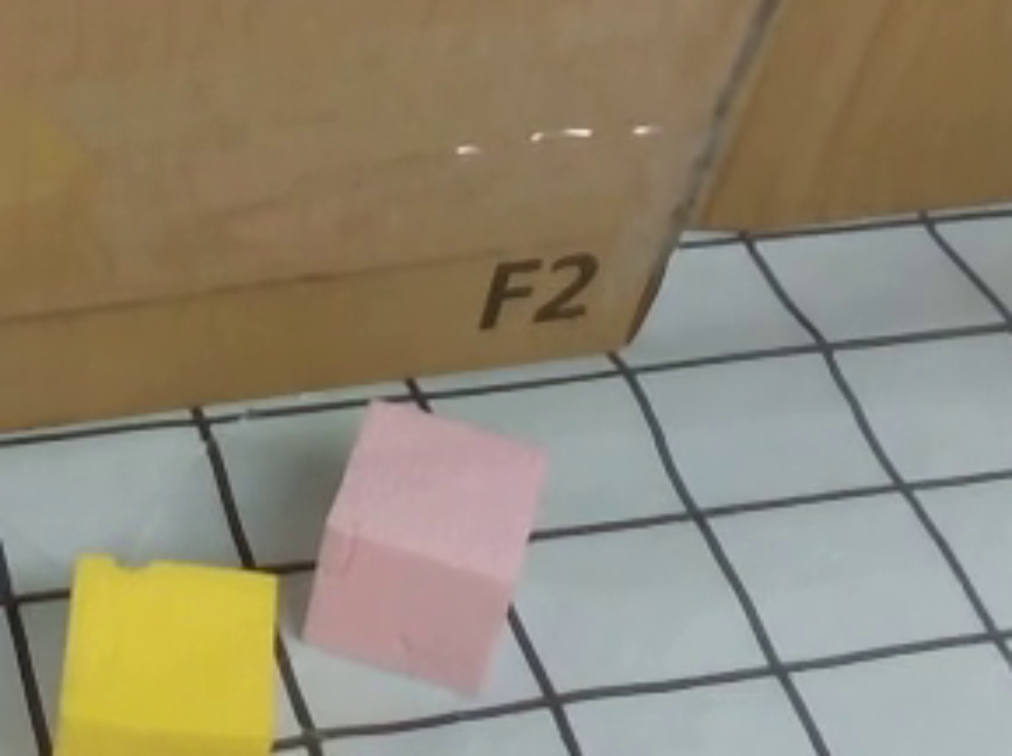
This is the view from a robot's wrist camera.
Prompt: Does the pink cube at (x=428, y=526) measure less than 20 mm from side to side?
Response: No.

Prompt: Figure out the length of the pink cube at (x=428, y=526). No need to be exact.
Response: Approx. 51 mm.

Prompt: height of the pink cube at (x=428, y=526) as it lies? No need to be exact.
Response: Approx. 37 mm.

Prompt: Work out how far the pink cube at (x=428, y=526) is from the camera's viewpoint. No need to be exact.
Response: Approx. 400 mm.

